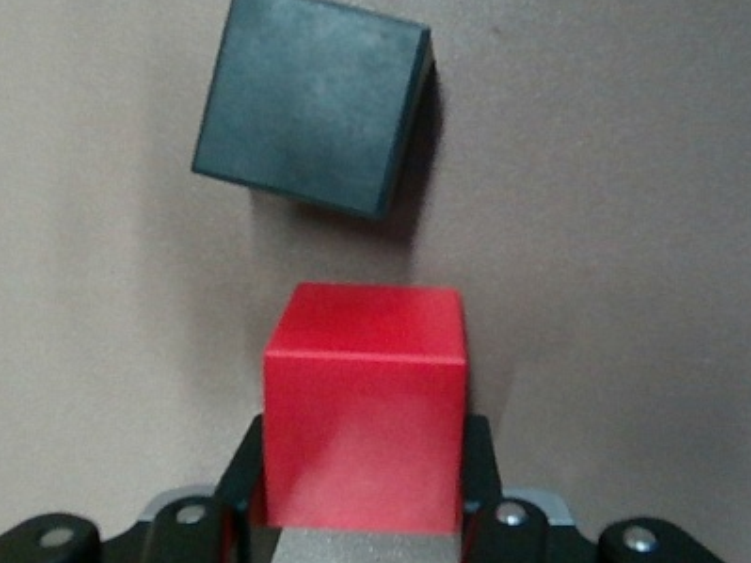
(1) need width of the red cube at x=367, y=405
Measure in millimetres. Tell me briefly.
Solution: The width across the red cube at x=367, y=405 works out to 36 millimetres.
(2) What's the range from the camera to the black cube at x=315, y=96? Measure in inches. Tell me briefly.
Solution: From the lens, the black cube at x=315, y=96 is about 5.2 inches away.
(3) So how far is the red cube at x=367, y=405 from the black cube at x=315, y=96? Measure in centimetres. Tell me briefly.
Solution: distance from the red cube at x=367, y=405 to the black cube at x=315, y=96 is roughly 5.6 centimetres
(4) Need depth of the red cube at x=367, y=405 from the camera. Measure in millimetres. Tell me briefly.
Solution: In camera coordinates, the red cube at x=367, y=405 has a depth of 128 millimetres.
